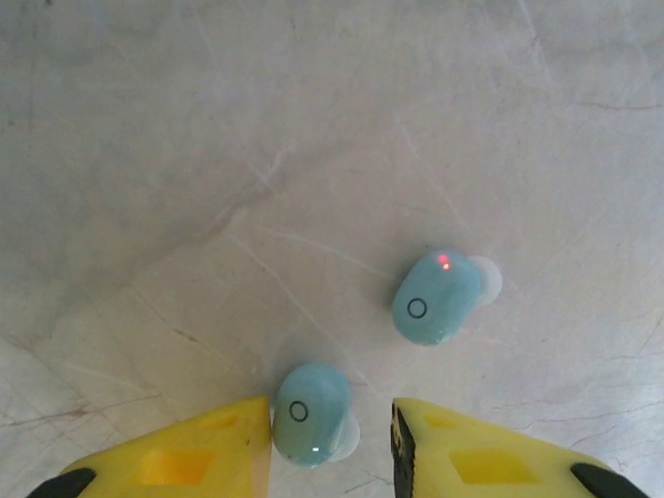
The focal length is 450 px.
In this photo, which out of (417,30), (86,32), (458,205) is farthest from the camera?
(458,205)

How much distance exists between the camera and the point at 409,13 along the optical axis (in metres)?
0.079

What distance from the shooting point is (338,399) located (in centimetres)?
8.8

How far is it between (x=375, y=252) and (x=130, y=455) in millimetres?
58

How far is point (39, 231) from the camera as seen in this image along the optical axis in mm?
67

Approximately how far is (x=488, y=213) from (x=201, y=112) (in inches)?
2.70

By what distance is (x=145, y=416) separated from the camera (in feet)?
0.284

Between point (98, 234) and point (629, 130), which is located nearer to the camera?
point (98, 234)

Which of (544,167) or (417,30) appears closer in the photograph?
(417,30)

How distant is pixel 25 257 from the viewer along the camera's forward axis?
6.7 cm

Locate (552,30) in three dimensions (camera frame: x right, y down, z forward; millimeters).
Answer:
(46, -46, 94)

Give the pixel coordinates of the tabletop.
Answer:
(192, 147)

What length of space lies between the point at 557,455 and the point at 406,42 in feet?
0.236

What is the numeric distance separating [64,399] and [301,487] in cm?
6.4

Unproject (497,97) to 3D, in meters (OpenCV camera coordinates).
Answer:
(0.035, -0.032, 0.094)

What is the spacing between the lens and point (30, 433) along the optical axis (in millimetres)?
78

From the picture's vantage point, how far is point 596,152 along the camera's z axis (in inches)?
4.50

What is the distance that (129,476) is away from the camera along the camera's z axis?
6.2cm
